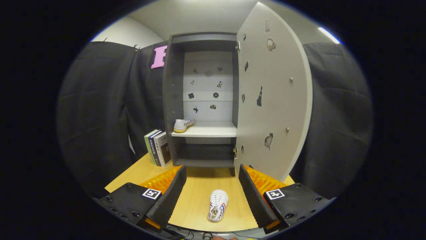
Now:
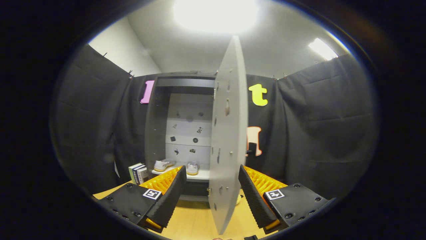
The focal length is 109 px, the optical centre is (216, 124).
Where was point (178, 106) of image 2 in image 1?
[194, 63]
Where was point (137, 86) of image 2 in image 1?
[145, 55]
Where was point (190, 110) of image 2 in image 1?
[208, 66]
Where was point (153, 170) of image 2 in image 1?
[173, 132]
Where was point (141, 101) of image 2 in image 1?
[152, 66]
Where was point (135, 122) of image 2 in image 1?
[148, 87]
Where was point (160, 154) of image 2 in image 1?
[179, 113]
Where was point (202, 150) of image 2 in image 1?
[224, 105]
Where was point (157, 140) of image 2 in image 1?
[175, 98]
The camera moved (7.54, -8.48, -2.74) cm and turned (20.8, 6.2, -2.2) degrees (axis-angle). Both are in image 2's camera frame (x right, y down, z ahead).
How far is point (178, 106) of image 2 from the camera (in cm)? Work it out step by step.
In image 1: (194, 63)
Lens distortion: too large to triangulate
Depth by eye ≈ 81.6 cm
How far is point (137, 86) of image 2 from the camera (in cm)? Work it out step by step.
In image 1: (145, 55)
Lens distortion: too large to triangulate
Depth by eye ≈ 88.7 cm
